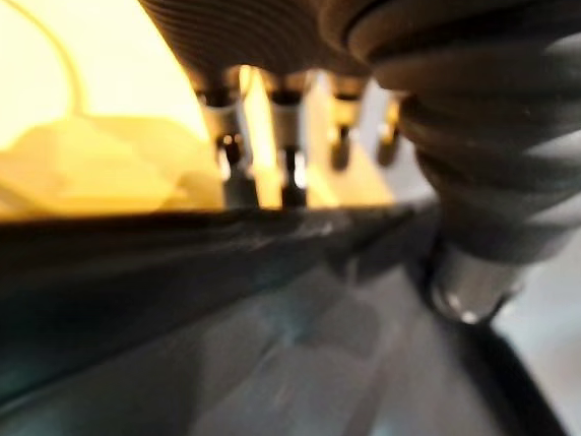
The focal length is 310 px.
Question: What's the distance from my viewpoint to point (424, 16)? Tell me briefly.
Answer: The distance between the lens and point (424, 16) is 4.6 cm.

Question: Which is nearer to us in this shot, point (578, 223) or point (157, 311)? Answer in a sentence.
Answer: Of point (578, 223) and point (157, 311), nearest the camera position is point (578, 223).

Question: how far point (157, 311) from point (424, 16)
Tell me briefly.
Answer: The straight-line distance between point (157, 311) and point (424, 16) is 9.7 cm.

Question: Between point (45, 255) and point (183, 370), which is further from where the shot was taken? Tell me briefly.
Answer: For point (183, 370) versus point (45, 255), the deeper object is point (183, 370).

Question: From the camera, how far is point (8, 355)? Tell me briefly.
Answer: The distance from the camera to point (8, 355) is 6.8 cm.

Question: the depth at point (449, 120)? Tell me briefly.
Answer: The camera depth at point (449, 120) is 5.4 cm.

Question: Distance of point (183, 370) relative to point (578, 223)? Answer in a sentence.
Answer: The actual distance between point (578, 223) and point (183, 370) is close to 11.5 cm.

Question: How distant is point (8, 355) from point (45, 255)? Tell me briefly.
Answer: As the crow flies, point (45, 255) to point (8, 355) is 2.2 cm.

